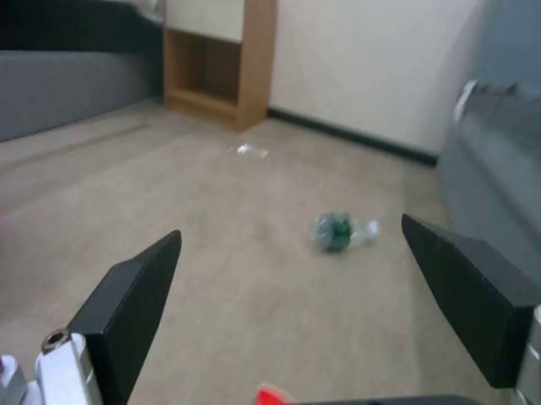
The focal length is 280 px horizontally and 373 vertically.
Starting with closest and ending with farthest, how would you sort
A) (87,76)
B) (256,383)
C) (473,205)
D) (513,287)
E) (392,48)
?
(513,287)
(256,383)
(473,205)
(87,76)
(392,48)

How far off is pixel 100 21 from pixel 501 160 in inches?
48.89

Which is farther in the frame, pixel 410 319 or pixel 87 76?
pixel 87 76

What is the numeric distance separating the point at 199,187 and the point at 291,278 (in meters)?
0.36

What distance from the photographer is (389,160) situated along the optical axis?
1234 millimetres

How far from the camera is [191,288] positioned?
0.48m

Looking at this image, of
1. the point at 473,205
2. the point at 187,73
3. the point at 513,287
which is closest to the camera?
the point at 513,287

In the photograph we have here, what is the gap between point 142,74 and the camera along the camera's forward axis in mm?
1318

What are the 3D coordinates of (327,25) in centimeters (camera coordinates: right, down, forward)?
(26.0, -59.6, 125.9)

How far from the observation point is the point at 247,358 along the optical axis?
39.8cm

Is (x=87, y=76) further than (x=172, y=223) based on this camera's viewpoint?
Yes

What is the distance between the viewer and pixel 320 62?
131.1 cm

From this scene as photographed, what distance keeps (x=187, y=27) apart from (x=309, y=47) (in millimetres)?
553

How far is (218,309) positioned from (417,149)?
3.722 feet

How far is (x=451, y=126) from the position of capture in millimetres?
1085

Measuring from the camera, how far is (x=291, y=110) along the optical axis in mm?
1424

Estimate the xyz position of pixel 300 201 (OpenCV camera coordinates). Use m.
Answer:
(0.086, 0.004, 0.802)

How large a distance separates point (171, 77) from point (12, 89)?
0.60m

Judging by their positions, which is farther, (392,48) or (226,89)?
(226,89)

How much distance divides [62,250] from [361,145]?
1196mm

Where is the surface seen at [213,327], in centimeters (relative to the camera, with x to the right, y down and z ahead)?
(-8.8, 14.9, 43.1)

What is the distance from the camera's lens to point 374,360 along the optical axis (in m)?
0.43

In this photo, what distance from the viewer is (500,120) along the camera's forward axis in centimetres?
56.2
